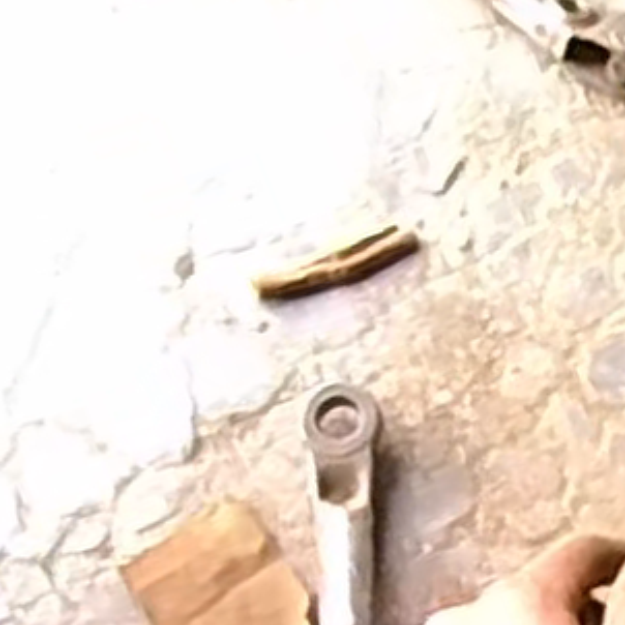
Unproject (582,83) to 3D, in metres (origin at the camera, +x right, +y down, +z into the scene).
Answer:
(0.179, -0.152, 0.947)

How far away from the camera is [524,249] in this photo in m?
0.89

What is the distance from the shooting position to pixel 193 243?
903 millimetres

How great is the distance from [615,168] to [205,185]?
0.856 feet

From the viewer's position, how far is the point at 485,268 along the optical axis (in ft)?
2.90

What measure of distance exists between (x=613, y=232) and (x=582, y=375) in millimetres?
104

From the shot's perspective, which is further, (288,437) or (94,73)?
(94,73)

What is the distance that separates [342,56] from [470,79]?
88 millimetres

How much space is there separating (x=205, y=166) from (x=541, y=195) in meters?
0.21

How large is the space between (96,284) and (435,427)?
0.23 metres

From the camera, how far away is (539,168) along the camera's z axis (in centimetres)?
92.5

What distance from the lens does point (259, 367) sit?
861 millimetres

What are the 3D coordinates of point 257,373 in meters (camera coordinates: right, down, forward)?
(-0.032, 0.036, 0.860)

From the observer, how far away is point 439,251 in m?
0.89

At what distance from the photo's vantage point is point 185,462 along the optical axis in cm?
82.7

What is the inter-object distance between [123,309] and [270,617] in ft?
0.71

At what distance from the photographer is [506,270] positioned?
881 mm

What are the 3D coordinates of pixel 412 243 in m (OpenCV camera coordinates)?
(0.062, -0.043, 0.896)

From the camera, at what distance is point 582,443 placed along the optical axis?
815 mm
